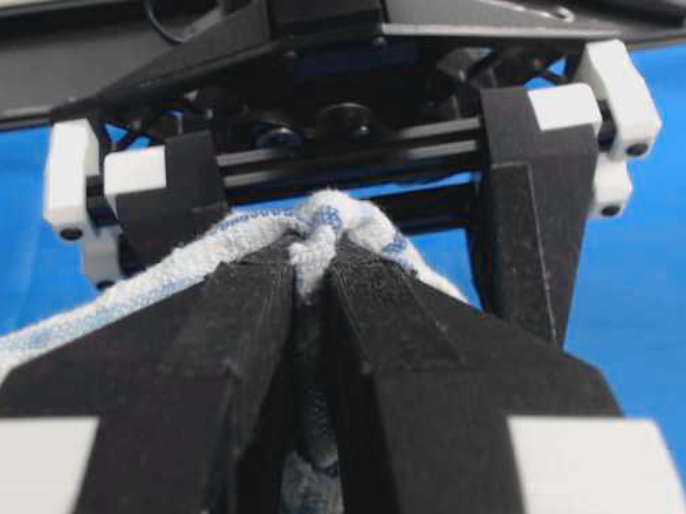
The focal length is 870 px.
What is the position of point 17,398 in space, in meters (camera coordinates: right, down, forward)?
(-0.035, 0.015, 0.092)

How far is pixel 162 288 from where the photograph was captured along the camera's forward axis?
5.55 inches

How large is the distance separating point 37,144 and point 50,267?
13.1 cm

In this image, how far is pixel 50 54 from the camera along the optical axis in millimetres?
752

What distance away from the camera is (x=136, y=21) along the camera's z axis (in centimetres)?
77.8

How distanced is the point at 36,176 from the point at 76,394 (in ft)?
1.880

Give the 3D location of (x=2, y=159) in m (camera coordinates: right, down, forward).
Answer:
(-0.255, -0.073, 0.638)

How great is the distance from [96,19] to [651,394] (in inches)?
30.22

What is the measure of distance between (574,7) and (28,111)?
454mm

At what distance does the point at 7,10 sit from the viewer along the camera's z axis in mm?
781

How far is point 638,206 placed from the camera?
548 millimetres

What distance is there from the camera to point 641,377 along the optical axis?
95mm

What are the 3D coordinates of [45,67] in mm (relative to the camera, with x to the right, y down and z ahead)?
(-257, -164, 739)

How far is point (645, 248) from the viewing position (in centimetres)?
52.5

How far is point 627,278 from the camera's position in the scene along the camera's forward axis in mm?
512

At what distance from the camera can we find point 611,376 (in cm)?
9.5
